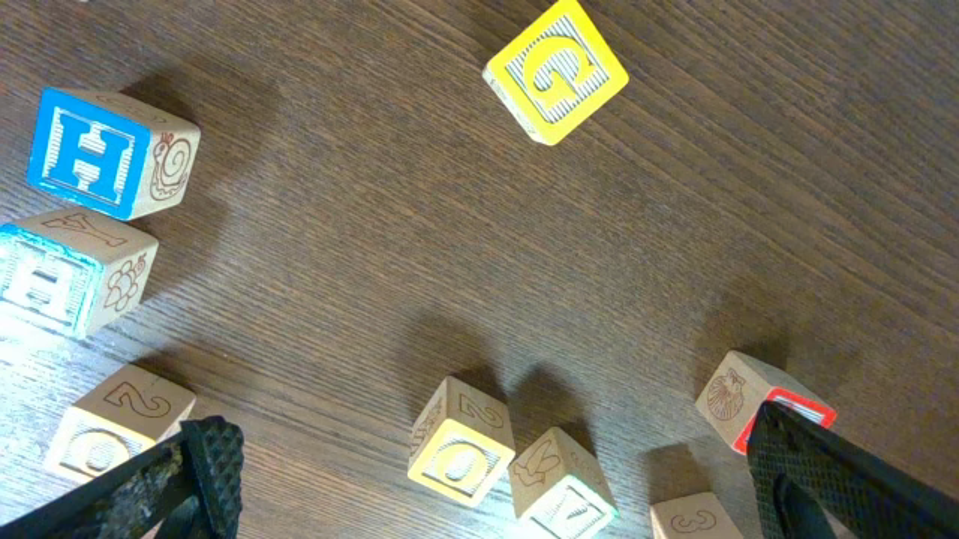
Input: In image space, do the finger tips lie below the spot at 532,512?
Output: Nope.
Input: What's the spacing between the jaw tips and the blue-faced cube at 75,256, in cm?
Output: 14.1
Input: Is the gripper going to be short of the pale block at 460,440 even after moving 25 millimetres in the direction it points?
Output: Yep.
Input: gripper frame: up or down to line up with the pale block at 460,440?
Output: down
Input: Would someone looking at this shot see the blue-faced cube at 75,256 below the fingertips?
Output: Nope.
